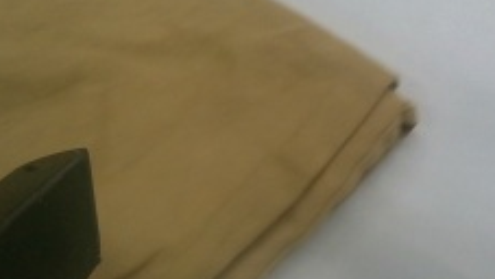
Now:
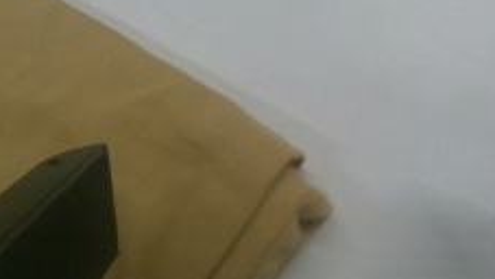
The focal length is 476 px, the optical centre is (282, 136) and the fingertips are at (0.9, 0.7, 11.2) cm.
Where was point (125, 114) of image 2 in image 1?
[269, 42]
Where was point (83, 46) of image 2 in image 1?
out of view
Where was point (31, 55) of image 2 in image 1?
out of view
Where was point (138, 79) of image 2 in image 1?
[278, 19]
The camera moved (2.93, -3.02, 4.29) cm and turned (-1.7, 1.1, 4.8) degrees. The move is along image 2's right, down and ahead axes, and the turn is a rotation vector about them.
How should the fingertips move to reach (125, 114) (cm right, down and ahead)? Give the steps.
Same point in image 1: (269, 42)
Lens distortion: small
Without the rotation = (269, 42) rotated by (1.7, -1.1, -4.8) degrees = (251, 29)
Parallax in x = 251 - 125 = 126 px
Pixels from centre = 251 - 282 = -31 px
Depth = (focal length * move right - pixels from centre * move ahead) / parallax = (476 * 2.93 - (-31) * 4.29) / 126 = (1394.68 - (-132.99)) / 126 = 1527.67 / 126 = 12.1 cm
Right of the camera = (x - centre x) * depth / focal length = (125 - 282) * 12.1 / 476 = -4.0 cm
Down from the camera = (y - centre y) * depth / focal length = (114 - 136) * 12.1 / 476 = -0.6 cm
Offset = (right, down, depth) - fingertips = (-4.0, -0.6, 12.1) - (0.9, 0.7, 11.2) = (-4.9, -1.3, 0.9) cm
Between the fingers? maybe
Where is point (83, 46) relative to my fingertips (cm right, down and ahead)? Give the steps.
Same point in image 1: out of view, so can't triangulate
Depth by eye: about 13.3 cm
Right of the camera = (x - centre x) * depth / focal length = (83 - 282) * 13.3 / 476 = -5.6 cm
Down from the camera = (y - centre y) * depth / focal length = (46 - 136) * 13.3 / 476 = -2.5 cm
Offset = (right, down, depth) - fingertips = (-5.6, -2.5, 13.3) - (0.9, 0.7, 11.2) = (-6.5, -3.2, 2.1) cm
Between the fingers? no
